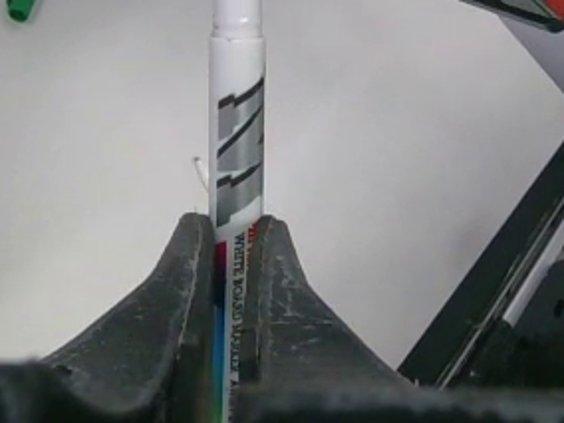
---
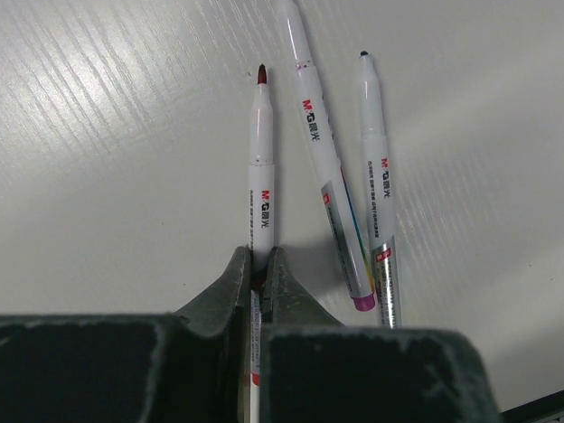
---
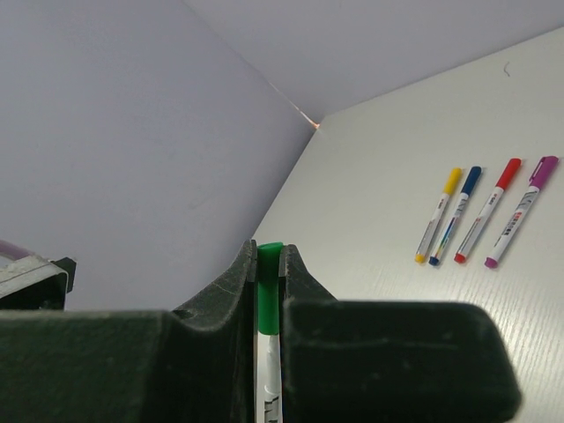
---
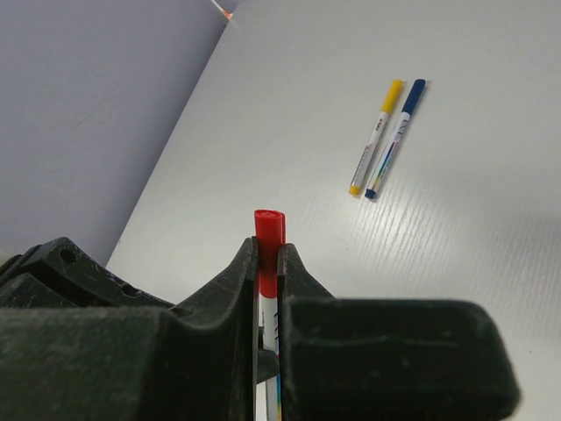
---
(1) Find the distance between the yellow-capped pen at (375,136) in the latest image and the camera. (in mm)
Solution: I'd estimate 376 millimetres.
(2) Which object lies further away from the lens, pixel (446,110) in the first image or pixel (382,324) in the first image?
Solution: Pixel (446,110) in the first image is further.
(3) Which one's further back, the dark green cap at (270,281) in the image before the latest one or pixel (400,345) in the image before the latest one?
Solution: That's the dark green cap at (270,281) in the image before the latest one.
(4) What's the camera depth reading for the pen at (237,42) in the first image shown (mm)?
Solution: About 129 millimetres from the camera.
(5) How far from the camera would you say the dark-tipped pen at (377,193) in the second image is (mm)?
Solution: That's 137 millimetres.
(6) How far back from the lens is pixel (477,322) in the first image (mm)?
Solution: 493 millimetres from the camera.
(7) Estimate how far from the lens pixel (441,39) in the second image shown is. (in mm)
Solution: 128 millimetres, roughly.
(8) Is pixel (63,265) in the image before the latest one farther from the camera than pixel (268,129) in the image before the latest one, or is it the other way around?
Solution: Pixel (268,129) in the image before the latest one.
